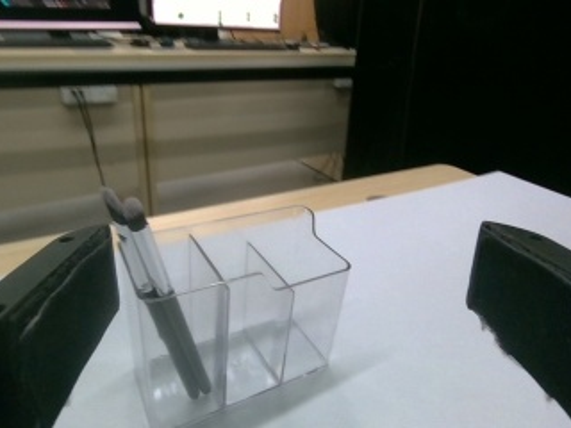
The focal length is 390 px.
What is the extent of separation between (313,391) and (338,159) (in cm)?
198.6

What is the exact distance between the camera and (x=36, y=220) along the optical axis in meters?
1.59

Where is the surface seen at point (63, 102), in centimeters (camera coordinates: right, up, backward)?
(-72.7, 36.5, -120.5)

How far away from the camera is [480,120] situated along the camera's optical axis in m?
1.28

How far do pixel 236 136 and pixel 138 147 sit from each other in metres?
0.43

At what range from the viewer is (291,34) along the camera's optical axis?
2114mm

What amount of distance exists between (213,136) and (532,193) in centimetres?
122.9

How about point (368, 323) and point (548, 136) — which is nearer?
point (368, 323)

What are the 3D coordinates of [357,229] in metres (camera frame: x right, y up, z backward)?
(0.084, -0.018, -0.464)

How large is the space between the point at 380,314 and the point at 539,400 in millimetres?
117

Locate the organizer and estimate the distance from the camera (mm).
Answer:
(259,302), 209 mm

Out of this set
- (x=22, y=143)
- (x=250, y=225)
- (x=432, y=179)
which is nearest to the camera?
(x=250, y=225)

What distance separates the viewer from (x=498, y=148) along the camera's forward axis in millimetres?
1241

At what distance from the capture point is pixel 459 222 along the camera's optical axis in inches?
20.00

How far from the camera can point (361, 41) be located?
1.34 metres

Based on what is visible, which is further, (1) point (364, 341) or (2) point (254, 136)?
(2) point (254, 136)

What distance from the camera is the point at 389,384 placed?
272 millimetres

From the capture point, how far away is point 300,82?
1.74 m
